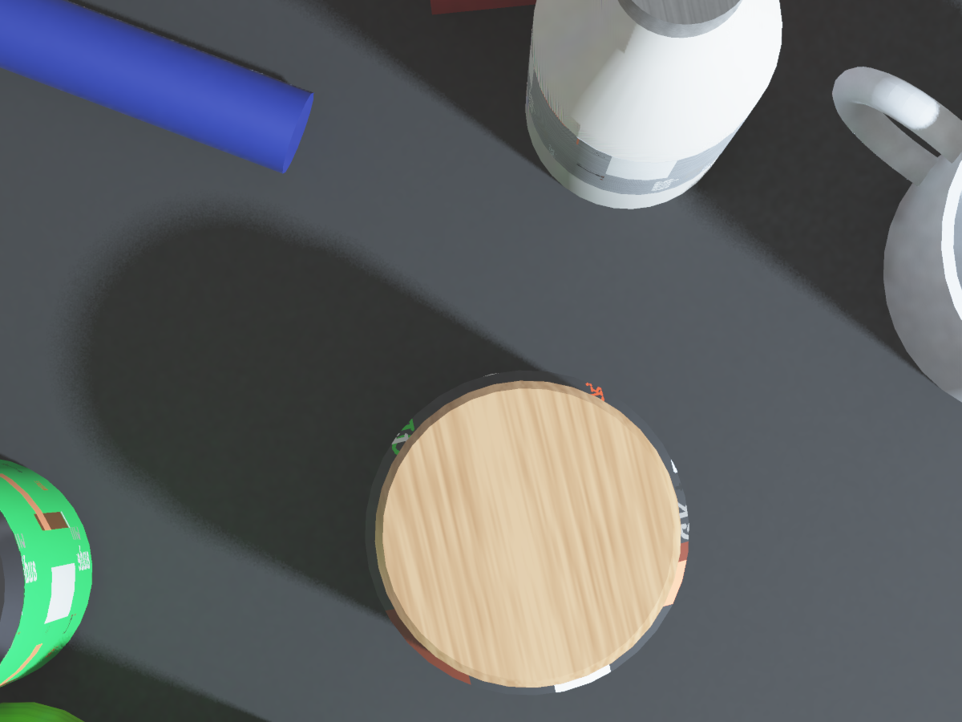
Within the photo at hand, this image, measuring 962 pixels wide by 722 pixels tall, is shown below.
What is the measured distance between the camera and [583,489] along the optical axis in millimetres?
670

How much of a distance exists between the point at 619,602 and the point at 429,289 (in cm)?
14.8

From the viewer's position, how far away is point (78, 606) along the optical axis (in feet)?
2.49

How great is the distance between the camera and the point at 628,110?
2.062ft

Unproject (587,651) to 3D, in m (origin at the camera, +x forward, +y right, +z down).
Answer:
(0.669, 0.026, 0.072)

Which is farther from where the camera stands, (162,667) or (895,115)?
(162,667)

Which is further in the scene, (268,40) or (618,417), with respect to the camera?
(268,40)

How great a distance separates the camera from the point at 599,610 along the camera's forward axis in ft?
2.19

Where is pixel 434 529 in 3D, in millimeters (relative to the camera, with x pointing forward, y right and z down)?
(670, -12, 42)

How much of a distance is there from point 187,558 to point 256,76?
14.1 centimetres

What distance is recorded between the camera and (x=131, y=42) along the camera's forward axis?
0.76m

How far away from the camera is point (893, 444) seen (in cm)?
78.0

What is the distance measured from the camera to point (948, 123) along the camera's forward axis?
69.6 cm

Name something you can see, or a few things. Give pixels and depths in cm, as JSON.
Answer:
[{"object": "jar", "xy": [527, 533], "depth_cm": 67.0}]

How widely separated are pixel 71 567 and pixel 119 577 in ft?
0.14

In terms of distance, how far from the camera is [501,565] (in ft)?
2.20

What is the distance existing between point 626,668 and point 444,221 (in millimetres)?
140
